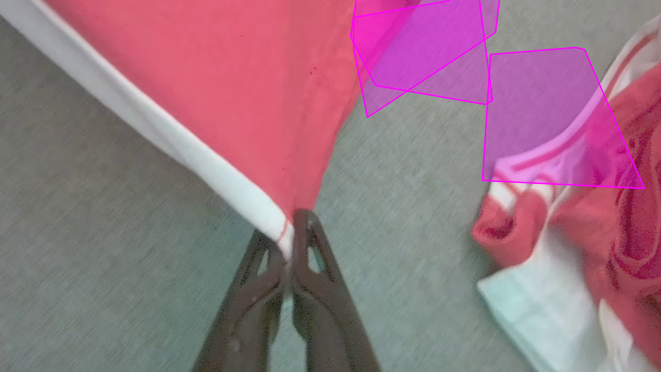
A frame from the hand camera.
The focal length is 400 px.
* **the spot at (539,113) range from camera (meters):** 0.20
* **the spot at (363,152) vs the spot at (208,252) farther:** spot at (363,152)
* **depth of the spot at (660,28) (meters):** 0.22
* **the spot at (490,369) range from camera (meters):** 0.18
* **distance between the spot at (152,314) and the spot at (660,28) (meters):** 0.27
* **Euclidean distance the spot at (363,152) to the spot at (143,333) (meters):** 0.11
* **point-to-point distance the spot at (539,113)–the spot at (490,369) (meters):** 0.12
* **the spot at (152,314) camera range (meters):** 0.14
